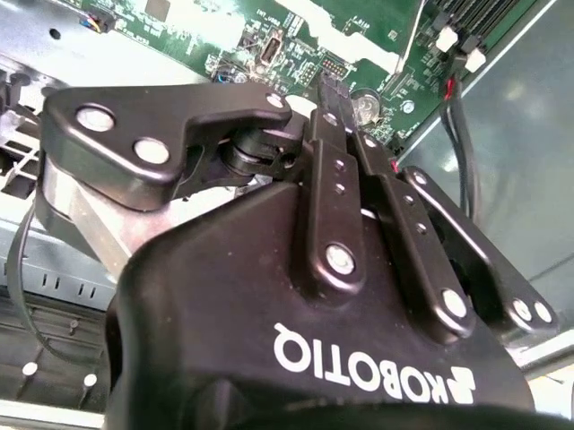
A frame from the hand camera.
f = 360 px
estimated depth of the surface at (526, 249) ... 0.14 m.
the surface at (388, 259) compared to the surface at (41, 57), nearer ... The surface at (388, 259).
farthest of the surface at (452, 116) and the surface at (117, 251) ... The surface at (452, 116).
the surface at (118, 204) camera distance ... 0.07 m.
